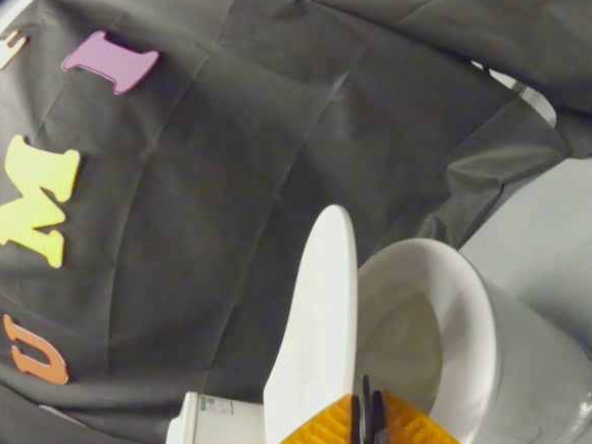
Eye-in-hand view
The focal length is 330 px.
The range offset of the point at (287, 234) beyond the point at (362, 20) is 13.7 inches.
The depth of the point at (132, 239) is 35.5 inches.
The camera sees the point at (367, 160) at a depth of 36.4 inches.
